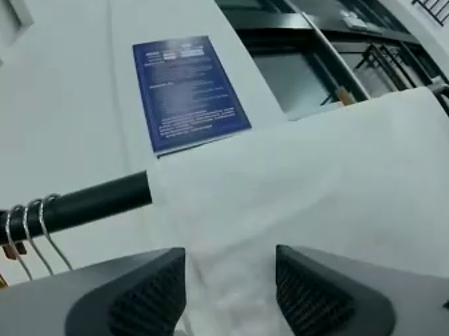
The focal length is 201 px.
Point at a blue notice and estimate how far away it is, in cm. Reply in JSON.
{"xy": [192, 92], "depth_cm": 62.4}
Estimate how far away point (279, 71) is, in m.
1.415
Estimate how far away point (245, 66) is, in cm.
73.1
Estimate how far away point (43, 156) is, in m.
0.458
